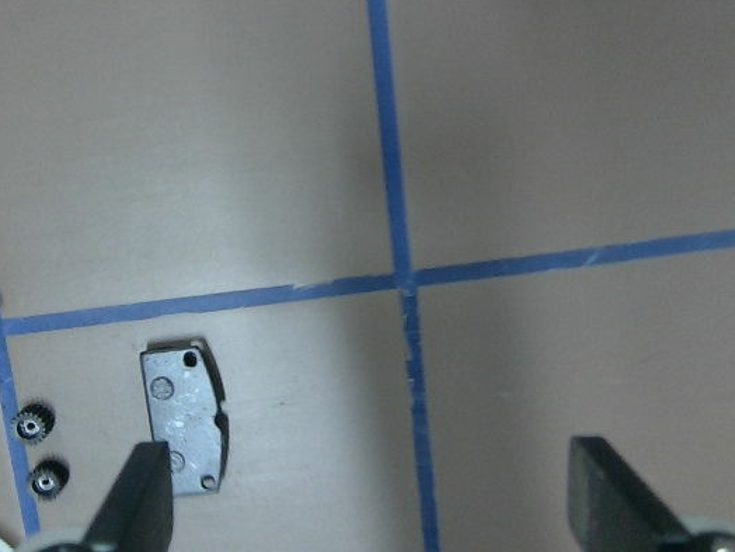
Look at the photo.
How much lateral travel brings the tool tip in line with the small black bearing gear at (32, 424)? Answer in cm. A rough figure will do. 18 cm left, more or less.
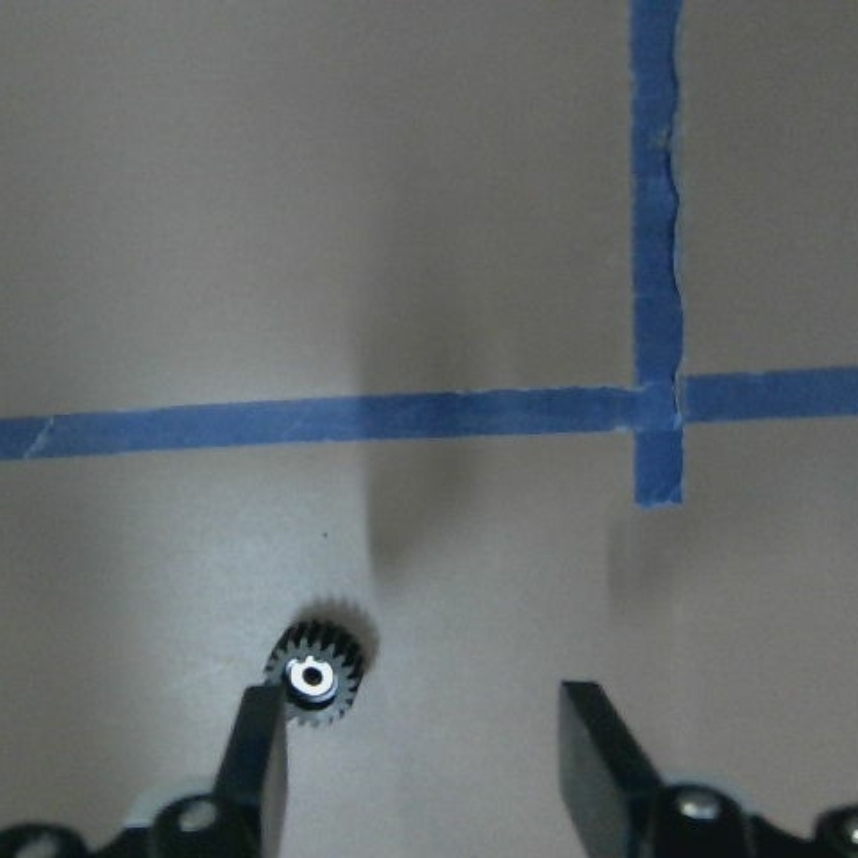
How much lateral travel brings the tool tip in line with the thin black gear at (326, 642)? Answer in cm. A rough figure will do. 2 cm left, more or less.
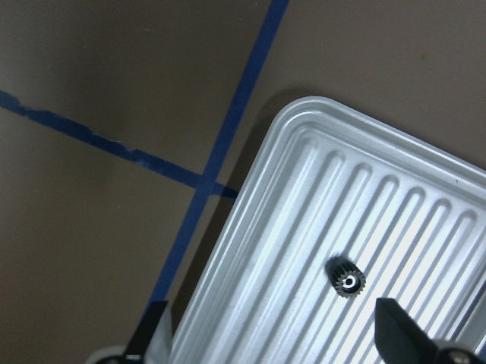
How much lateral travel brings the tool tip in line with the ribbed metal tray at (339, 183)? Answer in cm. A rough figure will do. 5 cm right, more or less.
